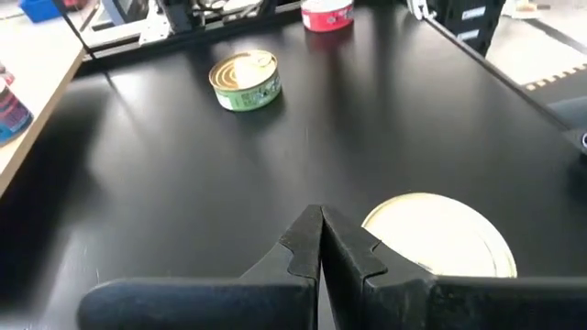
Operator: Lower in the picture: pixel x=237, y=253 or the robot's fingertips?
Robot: pixel x=237, y=253
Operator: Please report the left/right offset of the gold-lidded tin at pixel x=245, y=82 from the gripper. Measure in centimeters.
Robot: left by 7
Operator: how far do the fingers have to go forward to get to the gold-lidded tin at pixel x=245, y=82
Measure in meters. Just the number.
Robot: 0.27
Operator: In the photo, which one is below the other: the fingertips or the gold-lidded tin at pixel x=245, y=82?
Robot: the fingertips
